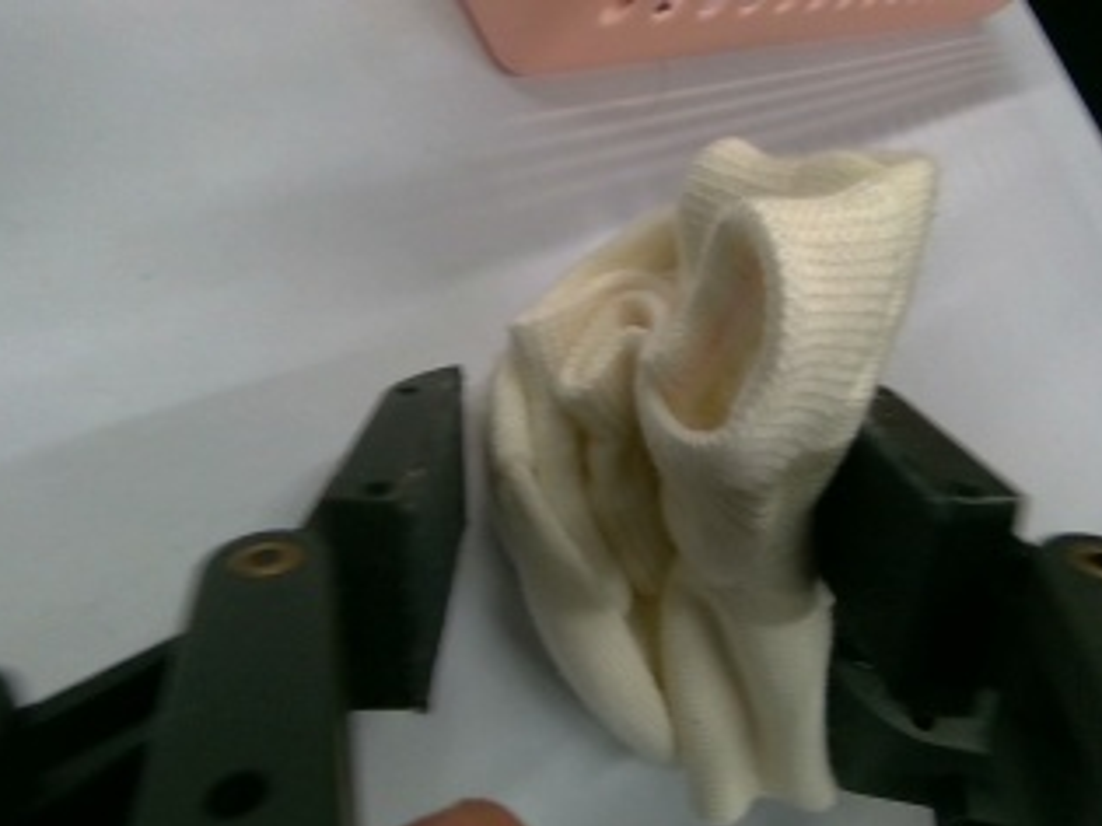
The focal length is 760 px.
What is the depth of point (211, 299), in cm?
10.0
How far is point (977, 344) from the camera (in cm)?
22.1
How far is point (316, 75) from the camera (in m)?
0.119
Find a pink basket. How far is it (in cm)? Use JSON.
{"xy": [547, 36], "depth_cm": 13.2}
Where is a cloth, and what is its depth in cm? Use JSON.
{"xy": [687, 376], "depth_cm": 8.4}
